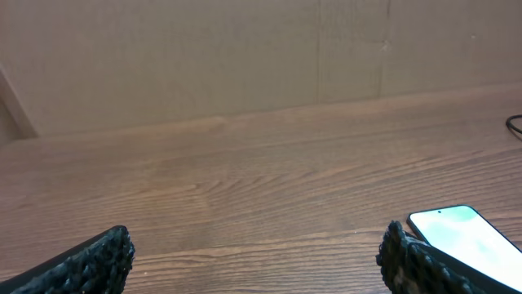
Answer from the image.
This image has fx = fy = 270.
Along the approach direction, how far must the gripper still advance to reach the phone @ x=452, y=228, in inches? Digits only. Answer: 5.6
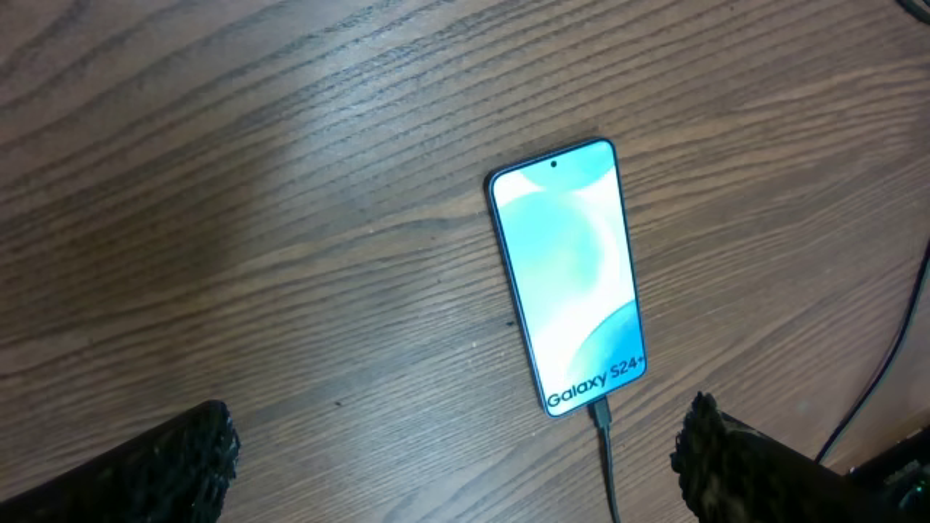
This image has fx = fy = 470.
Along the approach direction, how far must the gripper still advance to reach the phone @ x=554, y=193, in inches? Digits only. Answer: 6.7
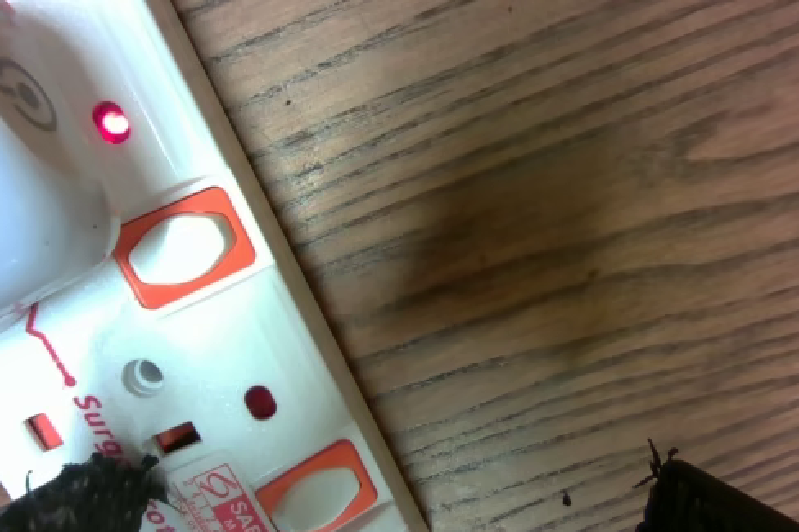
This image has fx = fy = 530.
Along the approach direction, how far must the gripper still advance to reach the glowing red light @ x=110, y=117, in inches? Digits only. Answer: 0.7
